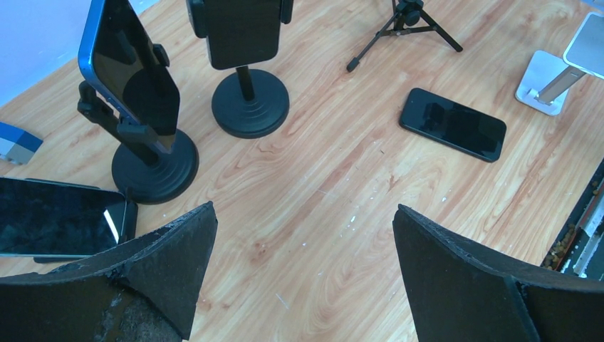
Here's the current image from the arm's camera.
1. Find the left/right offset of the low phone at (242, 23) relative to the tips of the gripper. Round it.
For the low phone at (242, 23): 6 cm left.
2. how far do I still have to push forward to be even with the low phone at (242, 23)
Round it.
Roughly 19 cm.
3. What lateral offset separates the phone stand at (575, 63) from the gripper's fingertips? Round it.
32 cm right, approximately.
